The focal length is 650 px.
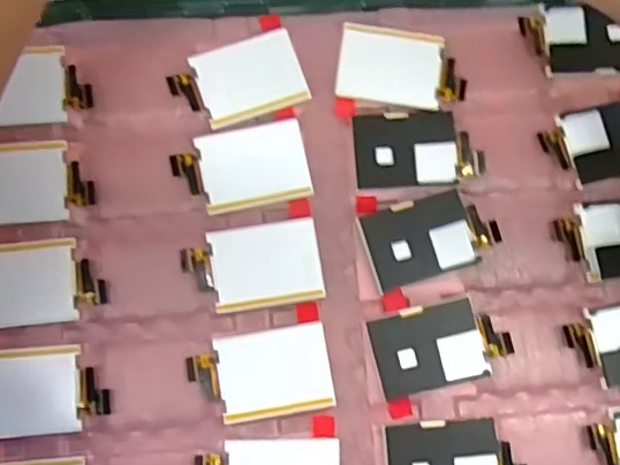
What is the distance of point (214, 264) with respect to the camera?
276 millimetres

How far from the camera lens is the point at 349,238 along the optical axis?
0.287m

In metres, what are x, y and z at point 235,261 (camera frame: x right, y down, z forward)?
(-0.032, 0.013, 0.277)

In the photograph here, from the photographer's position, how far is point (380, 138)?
287 millimetres

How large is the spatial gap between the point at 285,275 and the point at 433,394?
0.269 ft

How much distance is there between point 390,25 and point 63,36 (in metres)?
0.147

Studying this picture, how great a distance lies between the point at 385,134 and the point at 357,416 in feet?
0.404

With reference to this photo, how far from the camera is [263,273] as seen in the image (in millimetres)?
276

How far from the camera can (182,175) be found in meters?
0.280

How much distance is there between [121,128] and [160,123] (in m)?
0.017

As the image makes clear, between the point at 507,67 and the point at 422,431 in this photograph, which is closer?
the point at 422,431

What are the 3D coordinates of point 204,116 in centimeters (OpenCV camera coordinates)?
(-4.6, -5.1, 28.4)

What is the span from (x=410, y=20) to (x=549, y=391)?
17.8 cm

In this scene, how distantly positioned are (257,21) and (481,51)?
4.06 inches

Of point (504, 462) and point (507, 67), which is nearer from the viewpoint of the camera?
point (504, 462)

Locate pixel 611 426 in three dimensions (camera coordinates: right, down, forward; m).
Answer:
(0.128, 0.082, 0.274)

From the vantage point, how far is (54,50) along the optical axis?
0.278m

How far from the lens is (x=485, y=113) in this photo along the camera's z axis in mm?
294

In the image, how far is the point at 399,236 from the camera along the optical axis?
28.1 centimetres

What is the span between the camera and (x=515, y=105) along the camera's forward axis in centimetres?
29.6
